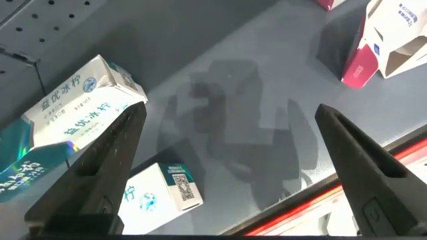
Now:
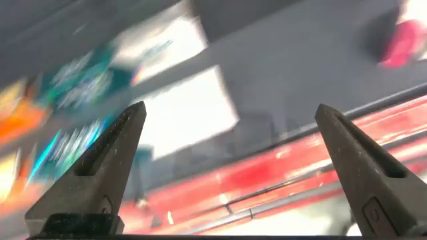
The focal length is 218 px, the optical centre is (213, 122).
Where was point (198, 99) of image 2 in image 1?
[143, 212]
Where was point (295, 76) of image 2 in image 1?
[259, 131]
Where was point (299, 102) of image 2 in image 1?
[269, 168]
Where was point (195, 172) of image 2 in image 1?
out of view
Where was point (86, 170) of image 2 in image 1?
on the gripper
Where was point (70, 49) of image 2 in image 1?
out of view
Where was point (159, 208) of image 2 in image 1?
out of view
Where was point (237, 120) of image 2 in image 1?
[200, 198]
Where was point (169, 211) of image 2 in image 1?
out of view
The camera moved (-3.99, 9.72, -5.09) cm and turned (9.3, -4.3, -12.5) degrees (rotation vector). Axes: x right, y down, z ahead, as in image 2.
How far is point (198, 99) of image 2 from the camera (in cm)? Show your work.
In image 1: (143, 212)
Lens distortion: small
With the camera's turn undone = (143, 212) rotated by (-9.3, 4.3, 12.5) degrees = (133, 236)
Parallax in y = 236 - 99 = 137 px
Pixels from centre = 236 - 122 = 114 px
Depth = (focal length × move down - pixels from centre × move ahead) / parallax = (218 × 9.72 - 114 × (-5.09)) / 137 = (2118.96 - (-580.26)) / 137 = 2699.22 / 137 = 19.7 cm
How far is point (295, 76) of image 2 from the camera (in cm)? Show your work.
In image 1: (259, 131)
Lens distortion: small
With the camera's turn undone = (259, 131) rotated by (-9.3, 4.3, 12.5) degrees = (270, 179)
Parallax in y = 179 - 76 = 103 px
Pixels from centre = 179 - 122 = 57 px
Depth = (focal length × move down - pixels from centre × move ahead) / parallax = (218 × 9.72 - 57 × (-5.09)) / 103 = (2118.96 - (-290.13)) / 103 = 2409.09 / 103 = 23.4 cm
